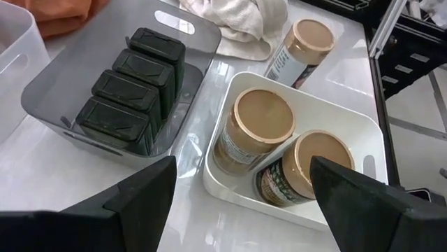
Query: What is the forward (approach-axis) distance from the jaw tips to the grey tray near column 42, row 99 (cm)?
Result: 10.9
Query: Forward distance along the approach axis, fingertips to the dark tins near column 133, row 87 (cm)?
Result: 12.1
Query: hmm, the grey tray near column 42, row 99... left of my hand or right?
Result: left
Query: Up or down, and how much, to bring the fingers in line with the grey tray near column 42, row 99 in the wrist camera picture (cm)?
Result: 0.9 up
